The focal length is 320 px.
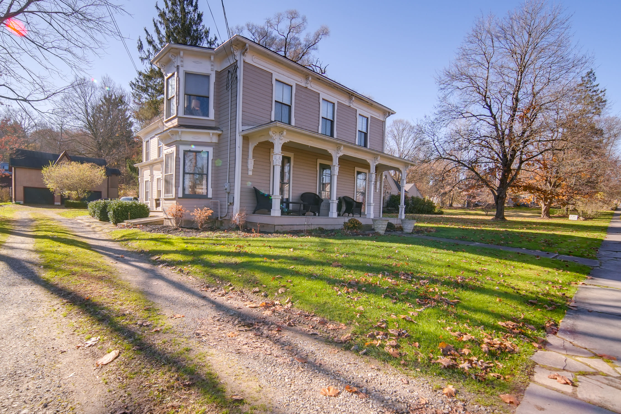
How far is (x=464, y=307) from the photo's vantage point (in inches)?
160

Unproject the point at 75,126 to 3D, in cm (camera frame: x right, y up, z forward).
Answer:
(-2436, 868, 3660)

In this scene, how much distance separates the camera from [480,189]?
2301cm

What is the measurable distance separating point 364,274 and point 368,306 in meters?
1.27

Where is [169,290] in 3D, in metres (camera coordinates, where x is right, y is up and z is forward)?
(-2.06, -1.23, 5.21)

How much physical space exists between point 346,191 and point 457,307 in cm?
1238

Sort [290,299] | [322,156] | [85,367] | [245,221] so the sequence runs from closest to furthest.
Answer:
[85,367] → [290,299] → [245,221] → [322,156]

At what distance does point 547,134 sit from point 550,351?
2031 centimetres

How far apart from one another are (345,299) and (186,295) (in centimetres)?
232

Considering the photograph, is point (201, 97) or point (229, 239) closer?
point (229, 239)

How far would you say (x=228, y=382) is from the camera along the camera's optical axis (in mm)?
2713

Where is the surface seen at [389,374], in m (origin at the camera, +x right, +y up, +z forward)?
(0.70, -1.43, 2.81)

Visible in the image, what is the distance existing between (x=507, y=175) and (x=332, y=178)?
1442 centimetres

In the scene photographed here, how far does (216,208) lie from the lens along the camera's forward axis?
12604 mm

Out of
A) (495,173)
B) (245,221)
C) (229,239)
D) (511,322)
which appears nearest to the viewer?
(511,322)

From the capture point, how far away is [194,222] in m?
12.3

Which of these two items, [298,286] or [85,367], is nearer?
[85,367]

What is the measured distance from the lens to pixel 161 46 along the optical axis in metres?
25.3

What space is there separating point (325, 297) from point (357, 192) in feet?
42.1

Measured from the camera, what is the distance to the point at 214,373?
285 cm

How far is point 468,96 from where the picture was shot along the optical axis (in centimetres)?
1989

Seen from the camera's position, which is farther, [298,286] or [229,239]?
[229,239]

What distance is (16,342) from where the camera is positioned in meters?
3.52
